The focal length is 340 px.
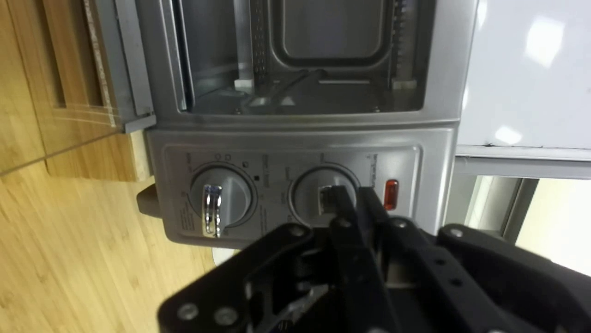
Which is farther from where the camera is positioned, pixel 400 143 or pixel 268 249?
pixel 400 143

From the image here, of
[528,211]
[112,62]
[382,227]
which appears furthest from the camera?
[528,211]

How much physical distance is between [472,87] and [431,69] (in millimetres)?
358

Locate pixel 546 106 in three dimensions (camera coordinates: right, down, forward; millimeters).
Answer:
(357, -87, 483)

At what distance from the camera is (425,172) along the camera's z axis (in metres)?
0.191

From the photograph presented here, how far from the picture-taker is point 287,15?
379 mm

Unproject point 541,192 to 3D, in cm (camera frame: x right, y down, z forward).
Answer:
(146.1, 14.6, 201.4)

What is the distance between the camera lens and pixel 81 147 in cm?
20.6

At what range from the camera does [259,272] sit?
0.323 ft

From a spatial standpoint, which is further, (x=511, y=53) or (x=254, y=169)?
(x=511, y=53)

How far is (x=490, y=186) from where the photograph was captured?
2.485 meters

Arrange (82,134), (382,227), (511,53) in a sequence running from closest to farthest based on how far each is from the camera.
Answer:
(382,227)
(82,134)
(511,53)

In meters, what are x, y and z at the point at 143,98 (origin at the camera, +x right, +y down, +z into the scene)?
(-0.085, -0.039, 0.189)

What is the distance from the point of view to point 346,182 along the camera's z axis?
0.604ft

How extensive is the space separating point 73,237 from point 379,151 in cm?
21.7

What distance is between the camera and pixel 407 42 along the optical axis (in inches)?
9.46

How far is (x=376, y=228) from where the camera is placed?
0.450ft

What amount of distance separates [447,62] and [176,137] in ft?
0.502

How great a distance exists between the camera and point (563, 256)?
214.6 cm

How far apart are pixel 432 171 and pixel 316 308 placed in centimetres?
13.0

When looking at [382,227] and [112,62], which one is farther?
[112,62]

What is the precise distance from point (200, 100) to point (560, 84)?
0.501 metres

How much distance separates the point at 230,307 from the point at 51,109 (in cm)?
18.4
